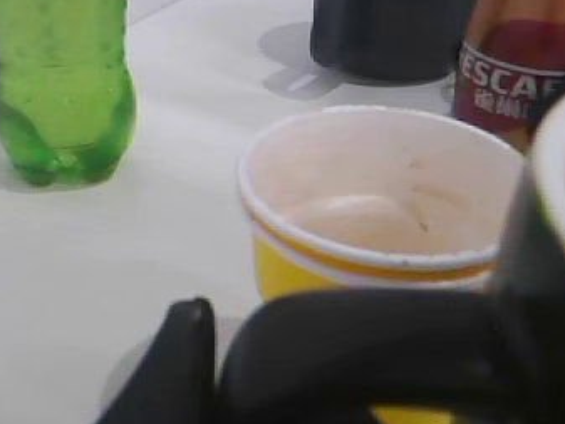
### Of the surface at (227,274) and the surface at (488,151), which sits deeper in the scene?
The surface at (227,274).

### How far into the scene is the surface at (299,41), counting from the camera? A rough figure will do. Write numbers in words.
Four hundred ninety-nine millimetres.

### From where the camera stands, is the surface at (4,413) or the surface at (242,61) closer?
The surface at (4,413).

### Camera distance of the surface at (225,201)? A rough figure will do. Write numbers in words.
Three hundred thirty-nine millimetres.

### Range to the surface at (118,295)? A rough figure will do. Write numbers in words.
Two hundred eighty-four millimetres.

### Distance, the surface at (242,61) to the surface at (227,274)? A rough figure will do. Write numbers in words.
Two hundred one millimetres.

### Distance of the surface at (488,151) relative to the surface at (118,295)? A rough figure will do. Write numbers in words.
One hundred thirty-six millimetres.

